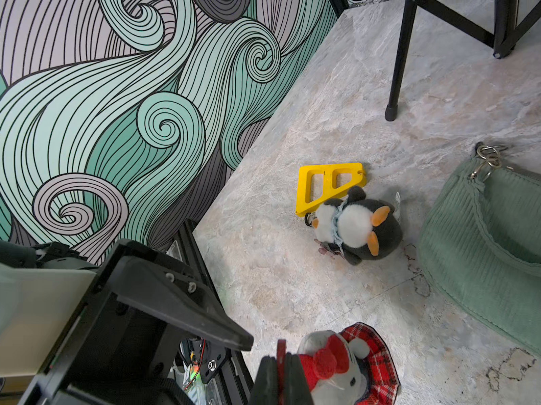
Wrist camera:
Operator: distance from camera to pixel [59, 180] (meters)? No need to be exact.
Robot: The camera is 0.51 m from pixel [59, 180].
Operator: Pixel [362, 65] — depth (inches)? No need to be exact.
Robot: Looks like 17 in.
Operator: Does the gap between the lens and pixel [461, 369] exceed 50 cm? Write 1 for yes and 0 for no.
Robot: 0
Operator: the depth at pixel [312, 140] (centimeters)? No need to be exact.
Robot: 47 cm from the camera.
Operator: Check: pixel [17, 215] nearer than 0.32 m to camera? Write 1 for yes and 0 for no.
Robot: 0
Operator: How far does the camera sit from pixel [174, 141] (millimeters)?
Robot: It's about 590 mm away.
